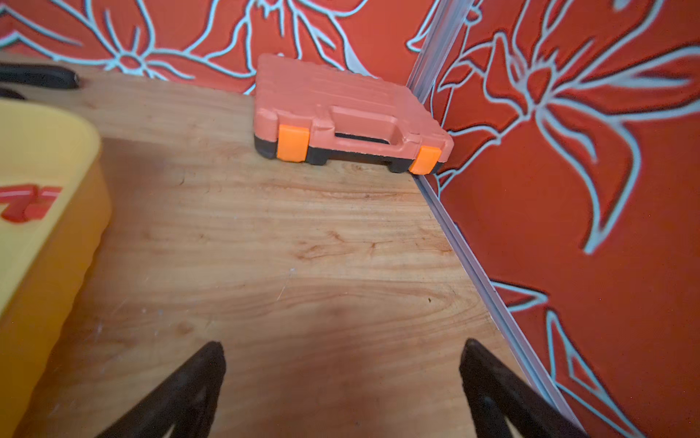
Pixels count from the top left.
Robot, how far forward along the approach axis is the shut orange case located at [352, 113] from your fingertips? (Unit: m) No need to be exact. Leave out the unit.
0.29

What lateral correction lines the TCP up with the shut orange case located at [352, 113]? (Unit: m) No need to be exact. Leave out the unit. Positive means right.
0.01

Does the hand have to go higher or lower in its camera image to point at the shut orange case located at [352, 113]?
up

